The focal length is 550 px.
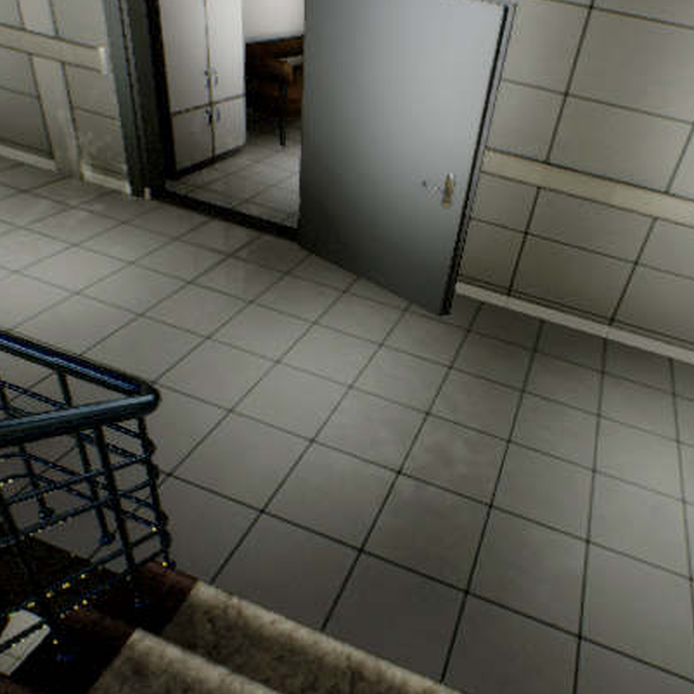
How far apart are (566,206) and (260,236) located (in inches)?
102

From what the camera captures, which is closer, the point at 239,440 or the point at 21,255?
the point at 239,440

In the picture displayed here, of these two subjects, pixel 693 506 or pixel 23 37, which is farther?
pixel 23 37

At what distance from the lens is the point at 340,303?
417 centimetres

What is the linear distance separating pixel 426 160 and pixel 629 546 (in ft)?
8.48

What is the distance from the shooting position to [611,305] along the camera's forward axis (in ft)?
13.0

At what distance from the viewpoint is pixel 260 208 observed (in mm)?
5400

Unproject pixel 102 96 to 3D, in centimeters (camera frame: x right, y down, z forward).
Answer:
(-199, -211, 495)

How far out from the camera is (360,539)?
2.58m

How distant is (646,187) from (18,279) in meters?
4.26

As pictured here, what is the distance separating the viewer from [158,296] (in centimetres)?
406

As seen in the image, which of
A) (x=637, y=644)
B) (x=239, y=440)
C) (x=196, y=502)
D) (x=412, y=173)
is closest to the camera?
(x=637, y=644)

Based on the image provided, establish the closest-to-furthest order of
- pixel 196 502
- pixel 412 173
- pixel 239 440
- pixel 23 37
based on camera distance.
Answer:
1. pixel 196 502
2. pixel 239 440
3. pixel 412 173
4. pixel 23 37

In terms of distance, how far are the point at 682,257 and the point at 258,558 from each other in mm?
3285

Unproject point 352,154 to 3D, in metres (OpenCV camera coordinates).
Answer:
(0.06, -1.38, 3.98)

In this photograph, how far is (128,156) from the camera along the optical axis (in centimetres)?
515

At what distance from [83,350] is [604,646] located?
3177mm

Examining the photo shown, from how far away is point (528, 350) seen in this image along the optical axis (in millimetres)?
3870

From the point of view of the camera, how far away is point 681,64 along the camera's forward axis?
3.01 metres

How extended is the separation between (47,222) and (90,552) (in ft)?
10.6

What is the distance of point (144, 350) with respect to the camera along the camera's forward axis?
141 inches

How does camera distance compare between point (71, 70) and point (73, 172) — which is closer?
point (71, 70)

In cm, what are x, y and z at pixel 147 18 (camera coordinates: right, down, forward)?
(-162, -277, 490)
